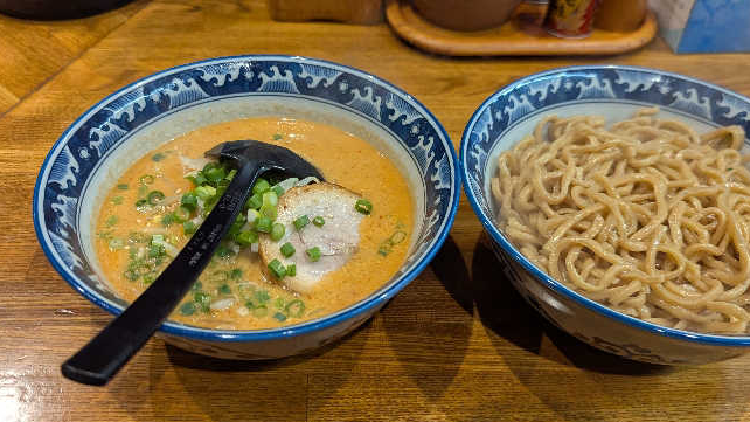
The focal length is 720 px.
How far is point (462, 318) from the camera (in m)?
0.378
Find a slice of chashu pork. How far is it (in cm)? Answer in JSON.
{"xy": [313, 235], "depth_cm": 36.6}
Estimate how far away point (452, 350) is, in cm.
36.4
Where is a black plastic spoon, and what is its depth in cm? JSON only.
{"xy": [183, 264], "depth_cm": 30.3}
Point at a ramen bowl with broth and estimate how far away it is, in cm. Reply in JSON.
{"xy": [173, 189], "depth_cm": 39.4}
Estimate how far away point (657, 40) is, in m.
0.621
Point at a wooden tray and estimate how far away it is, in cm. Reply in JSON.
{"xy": [505, 33], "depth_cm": 59.7}
